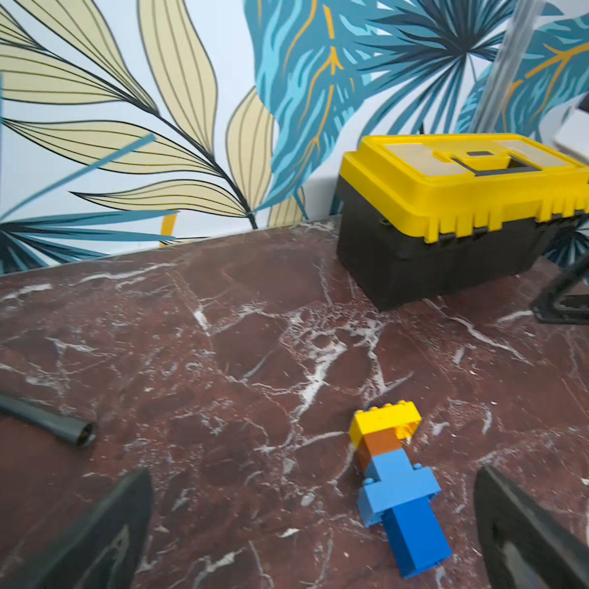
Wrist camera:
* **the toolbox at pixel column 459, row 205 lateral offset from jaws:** Right 7 in.
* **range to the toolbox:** 15 in.
